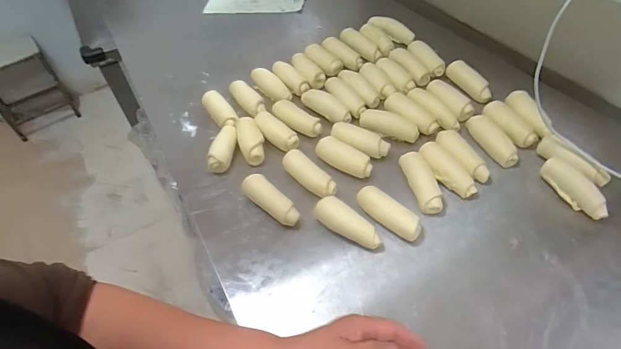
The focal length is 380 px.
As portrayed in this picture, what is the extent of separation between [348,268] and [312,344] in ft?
0.502

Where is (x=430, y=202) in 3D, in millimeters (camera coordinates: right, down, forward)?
(161, 38, 506)

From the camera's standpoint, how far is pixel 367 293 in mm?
452

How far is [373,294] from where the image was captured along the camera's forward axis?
17.73 inches

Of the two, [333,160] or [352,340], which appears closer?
[352,340]

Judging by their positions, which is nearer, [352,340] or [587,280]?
[352,340]

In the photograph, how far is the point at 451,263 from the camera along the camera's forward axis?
47.0cm

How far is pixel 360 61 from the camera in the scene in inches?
29.30

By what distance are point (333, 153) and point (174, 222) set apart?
123.8cm

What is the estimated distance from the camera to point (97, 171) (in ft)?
6.086

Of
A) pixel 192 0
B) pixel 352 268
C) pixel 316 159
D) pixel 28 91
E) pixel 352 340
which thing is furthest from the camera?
pixel 28 91

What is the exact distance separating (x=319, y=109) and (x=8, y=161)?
2060 millimetres

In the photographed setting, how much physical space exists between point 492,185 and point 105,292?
506 millimetres

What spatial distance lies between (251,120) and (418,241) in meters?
0.335

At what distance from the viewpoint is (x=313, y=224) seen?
52.1 cm

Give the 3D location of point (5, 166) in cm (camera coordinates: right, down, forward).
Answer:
(-158.5, -4.3, 196.9)

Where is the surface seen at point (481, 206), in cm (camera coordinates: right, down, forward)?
(23.9, 4.5, 53.1)

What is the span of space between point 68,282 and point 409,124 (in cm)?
49.3

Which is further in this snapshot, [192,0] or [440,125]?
[192,0]

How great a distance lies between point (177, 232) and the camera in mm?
1601

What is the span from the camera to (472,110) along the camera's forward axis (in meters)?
0.630

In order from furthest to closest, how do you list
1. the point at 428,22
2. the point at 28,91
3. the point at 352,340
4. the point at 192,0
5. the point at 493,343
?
the point at 28,91 → the point at 192,0 → the point at 428,22 → the point at 493,343 → the point at 352,340

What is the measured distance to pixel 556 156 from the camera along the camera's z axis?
1.779ft
